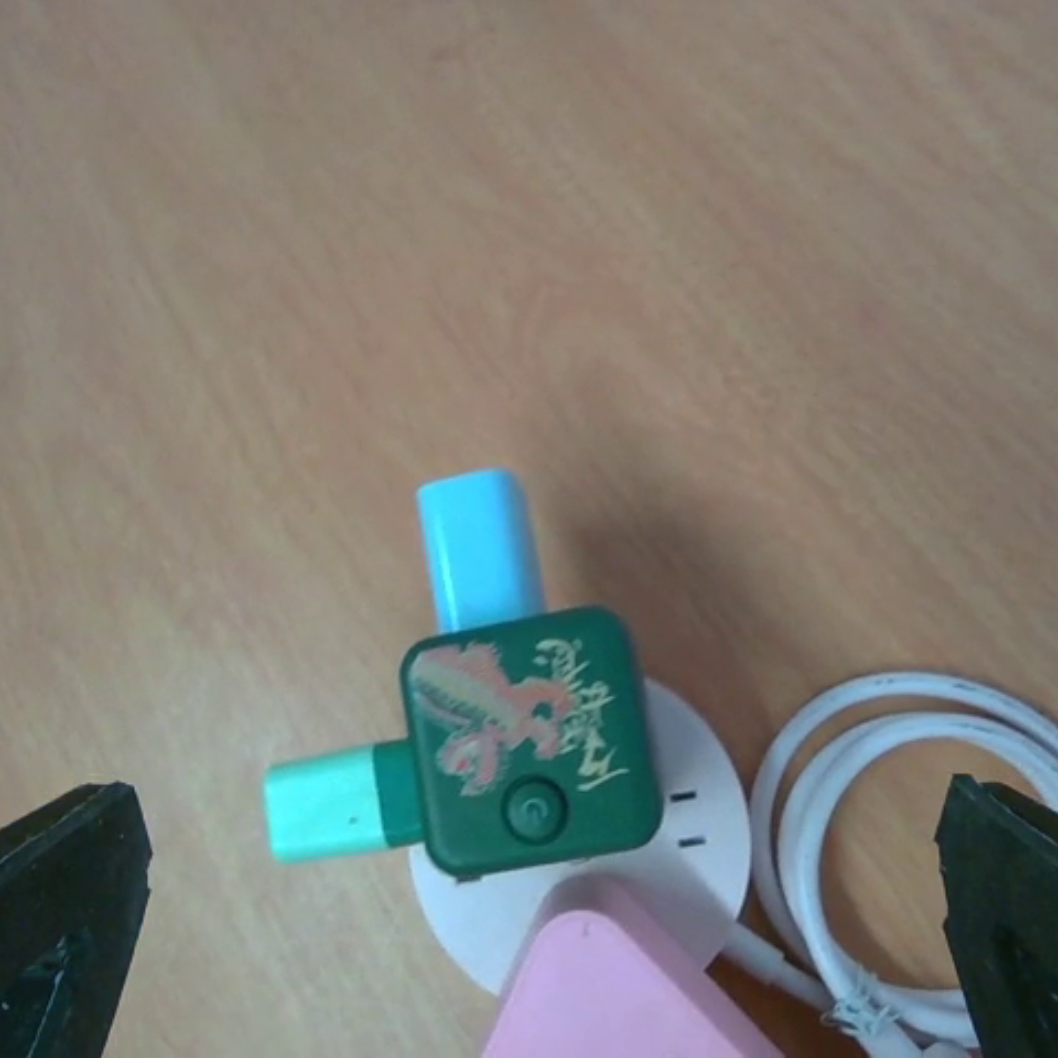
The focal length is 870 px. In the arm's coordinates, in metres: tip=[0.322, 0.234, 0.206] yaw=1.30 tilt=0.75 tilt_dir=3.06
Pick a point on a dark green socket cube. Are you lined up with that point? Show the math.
Dark green socket cube: pixel (527, 721)
Going straight down, the gripper lands at: (619, 803)
Offset right in the picture ≈ -0.021 m
Offset up in the picture ≈ 0.018 m
Picture right, in the arm's axes = (cos(yaw), sin(yaw)) = (cos(1.30), sin(1.30)) = (0.267, 0.964)
Picture up, in the arm's axes = (-sin(yaw), cos(yaw)) = (-0.964, 0.267)
Move = offset right × picture right + offset up × picture up = -0.021 × (0.267, 0.964) + 0.018 × (-0.964, 0.267) = (-0.023, -0.015) m
Goal = tip + move = (0.322, 0.234) + (-0.023, -0.015) = (0.299, 0.219) m
Length of the move = √((-0.023)² + (-0.015)²) = 0.027 m
Lined up (within 0.02 m)? 0.027 ≥ 0.02, so no
